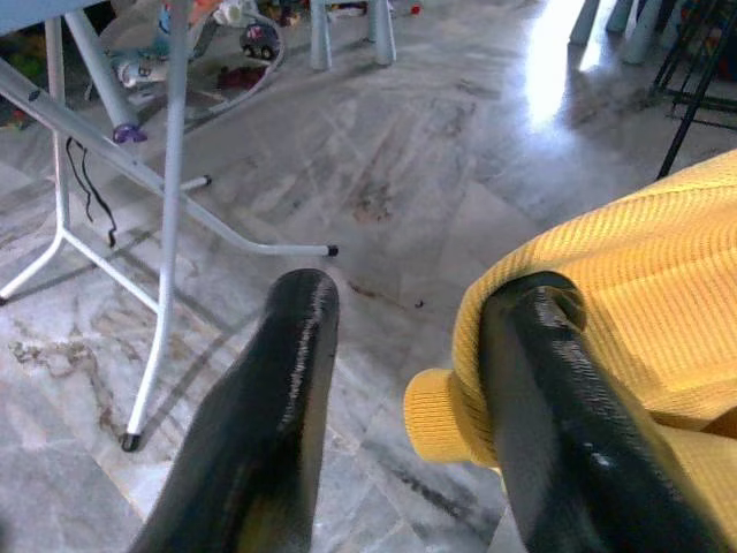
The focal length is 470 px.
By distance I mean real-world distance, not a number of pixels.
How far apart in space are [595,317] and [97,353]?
104.0cm

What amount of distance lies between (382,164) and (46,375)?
3.086 feet

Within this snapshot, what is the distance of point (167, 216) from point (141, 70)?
0.874 meters

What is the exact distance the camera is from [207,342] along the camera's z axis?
3.096ft

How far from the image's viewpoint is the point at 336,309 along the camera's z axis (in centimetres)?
8.8

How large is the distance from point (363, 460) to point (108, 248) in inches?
31.16

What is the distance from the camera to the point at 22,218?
1.188 meters

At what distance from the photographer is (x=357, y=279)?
41.05 inches

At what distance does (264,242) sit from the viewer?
1.122 meters

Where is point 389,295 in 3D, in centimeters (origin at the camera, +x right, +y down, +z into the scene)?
(3.8, 4.0, 101.3)

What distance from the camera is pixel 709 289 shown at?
0.304 ft

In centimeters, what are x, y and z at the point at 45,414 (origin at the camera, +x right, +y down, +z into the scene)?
(-60.0, 25.2, 85.1)

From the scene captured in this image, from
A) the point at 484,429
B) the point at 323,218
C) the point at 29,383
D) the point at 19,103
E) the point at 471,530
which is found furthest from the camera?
the point at 323,218

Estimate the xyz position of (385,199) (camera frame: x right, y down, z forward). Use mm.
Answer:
(34, -202, 1224)

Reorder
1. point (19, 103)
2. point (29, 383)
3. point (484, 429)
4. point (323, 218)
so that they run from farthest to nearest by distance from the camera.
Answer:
point (323, 218), point (29, 383), point (19, 103), point (484, 429)

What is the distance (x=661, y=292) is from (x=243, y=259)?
1.058 m

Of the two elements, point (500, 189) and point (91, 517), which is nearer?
point (91, 517)

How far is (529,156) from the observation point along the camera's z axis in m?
1.350

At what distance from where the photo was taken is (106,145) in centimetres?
68.9

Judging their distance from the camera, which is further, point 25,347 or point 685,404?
point 25,347

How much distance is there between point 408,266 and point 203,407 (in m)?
1.009

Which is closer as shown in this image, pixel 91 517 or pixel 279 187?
pixel 91 517

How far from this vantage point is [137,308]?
1006 millimetres
